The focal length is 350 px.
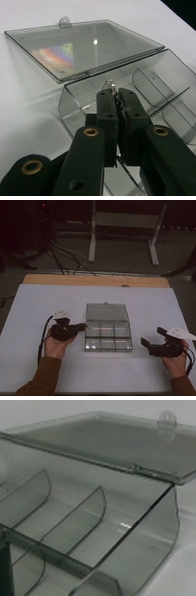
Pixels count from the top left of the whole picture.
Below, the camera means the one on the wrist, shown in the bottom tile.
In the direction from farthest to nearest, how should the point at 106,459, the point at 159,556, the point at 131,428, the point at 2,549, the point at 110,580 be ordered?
1. the point at 131,428
2. the point at 106,459
3. the point at 159,556
4. the point at 110,580
5. the point at 2,549

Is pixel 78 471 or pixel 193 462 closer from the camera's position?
pixel 78 471

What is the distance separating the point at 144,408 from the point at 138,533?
233 mm

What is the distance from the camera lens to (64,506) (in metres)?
0.28

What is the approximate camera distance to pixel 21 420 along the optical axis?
436 mm

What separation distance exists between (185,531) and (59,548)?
0.09 metres

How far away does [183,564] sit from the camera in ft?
0.67

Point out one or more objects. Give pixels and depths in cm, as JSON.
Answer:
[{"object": "box", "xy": [49, 530], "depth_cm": 26.2}]

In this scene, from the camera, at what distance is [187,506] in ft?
0.80

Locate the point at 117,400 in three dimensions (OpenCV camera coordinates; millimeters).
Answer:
(24, -112, 416)

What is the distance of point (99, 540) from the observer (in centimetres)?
23.8

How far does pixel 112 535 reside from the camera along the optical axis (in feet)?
0.78

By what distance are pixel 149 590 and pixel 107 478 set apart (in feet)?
0.26

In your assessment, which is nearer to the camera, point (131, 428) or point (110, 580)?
point (110, 580)

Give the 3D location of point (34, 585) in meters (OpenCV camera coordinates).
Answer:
(-0.038, 0.054, 0.222)

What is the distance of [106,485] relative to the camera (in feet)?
0.80

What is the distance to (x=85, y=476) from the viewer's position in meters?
0.25

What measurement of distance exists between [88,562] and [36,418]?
252mm
